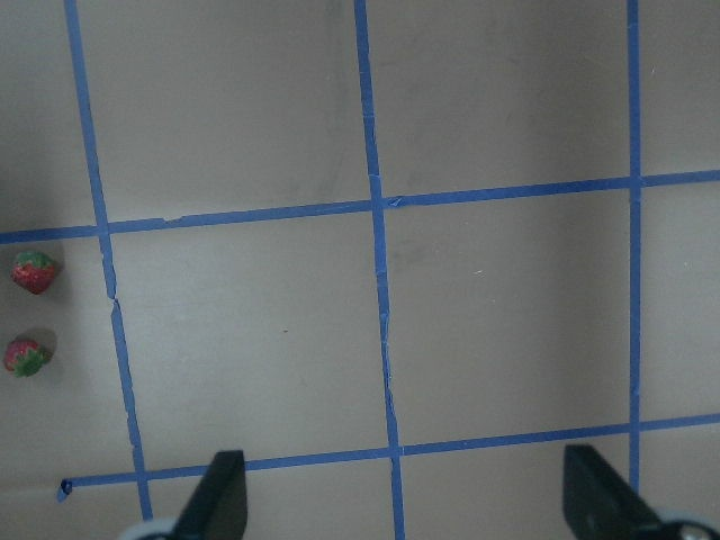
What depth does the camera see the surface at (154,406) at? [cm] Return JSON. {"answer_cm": 49.1}
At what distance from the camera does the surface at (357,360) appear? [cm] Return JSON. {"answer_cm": 49.1}
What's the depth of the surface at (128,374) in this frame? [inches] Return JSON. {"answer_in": 19.1}
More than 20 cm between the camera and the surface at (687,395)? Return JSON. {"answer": true}
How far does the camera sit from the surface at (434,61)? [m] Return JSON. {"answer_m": 0.447}
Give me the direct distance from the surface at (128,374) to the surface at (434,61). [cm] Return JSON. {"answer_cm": 39.4}
